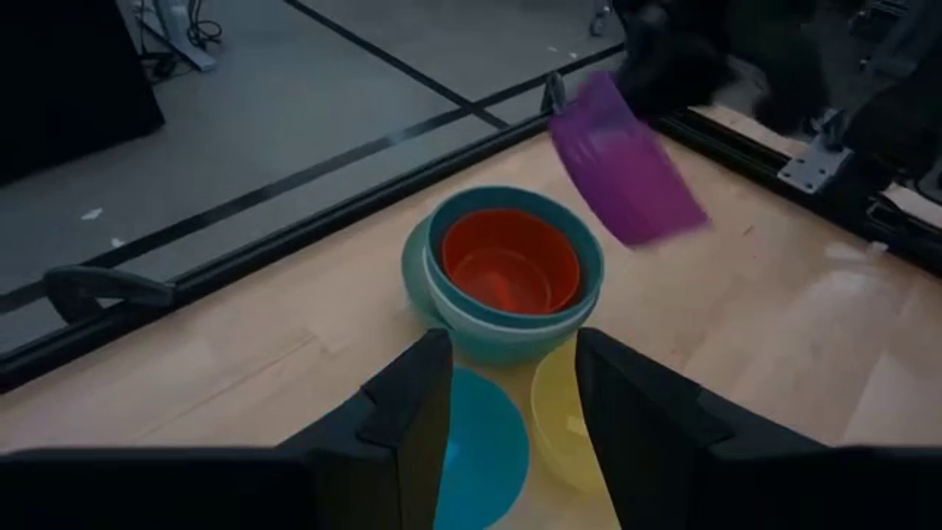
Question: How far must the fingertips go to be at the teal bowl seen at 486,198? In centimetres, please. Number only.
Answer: 33.4

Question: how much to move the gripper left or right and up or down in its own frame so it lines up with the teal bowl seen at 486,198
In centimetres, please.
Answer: 0.1 left, then 3.2 down

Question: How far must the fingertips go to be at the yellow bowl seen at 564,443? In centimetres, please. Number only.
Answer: 30.1

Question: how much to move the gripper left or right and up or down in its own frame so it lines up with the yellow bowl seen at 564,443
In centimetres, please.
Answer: 6.1 right, then 20.4 down

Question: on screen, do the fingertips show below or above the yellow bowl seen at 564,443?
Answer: above

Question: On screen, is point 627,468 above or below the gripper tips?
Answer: below

